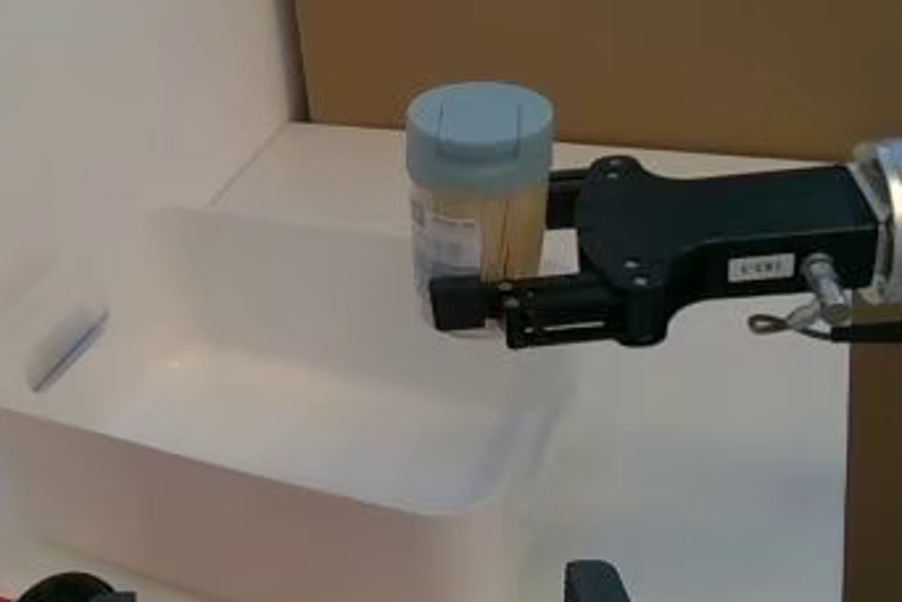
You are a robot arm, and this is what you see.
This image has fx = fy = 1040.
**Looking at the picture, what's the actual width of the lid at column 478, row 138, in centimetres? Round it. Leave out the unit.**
5

